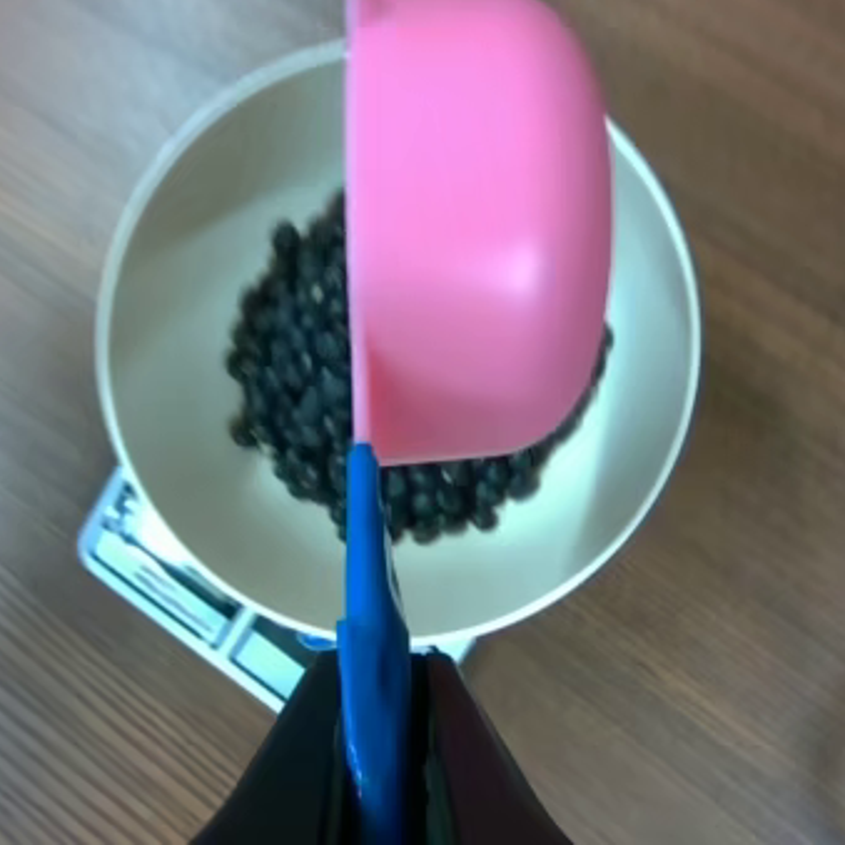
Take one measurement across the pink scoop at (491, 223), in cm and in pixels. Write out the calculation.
Physical span ≈ 3.9 cm
Edges: (347, 223), (611, 223)
Span in pixels = 611 − 347 = 264 px
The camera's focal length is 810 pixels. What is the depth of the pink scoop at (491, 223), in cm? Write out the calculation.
Distance from the camera = focal length × physical span / span in pixels = 810 × 3.9 / 264 = 12.0 cm
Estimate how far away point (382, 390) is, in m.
0.119
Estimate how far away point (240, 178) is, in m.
0.258
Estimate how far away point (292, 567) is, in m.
0.254
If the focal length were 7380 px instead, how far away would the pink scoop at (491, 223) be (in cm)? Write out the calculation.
Distance from the camera = focal length × physical span / span in pixels = 7380 × 3.9 / 264 = 109.0 cm
